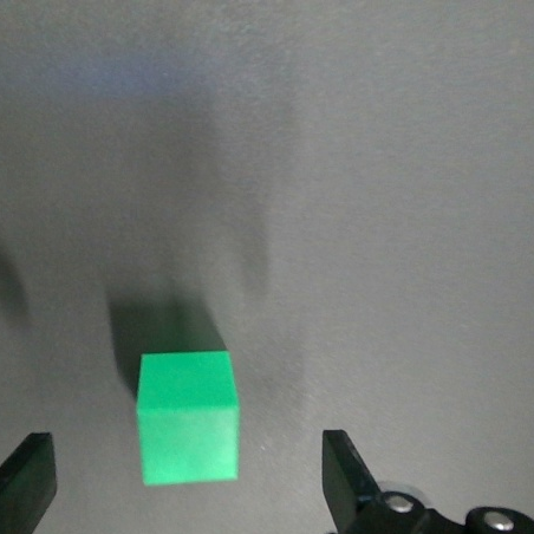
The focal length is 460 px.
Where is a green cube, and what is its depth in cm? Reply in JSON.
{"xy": [188, 416], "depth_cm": 15.2}
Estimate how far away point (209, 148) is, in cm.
15.0
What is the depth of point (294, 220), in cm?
16.3
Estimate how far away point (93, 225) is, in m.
0.16
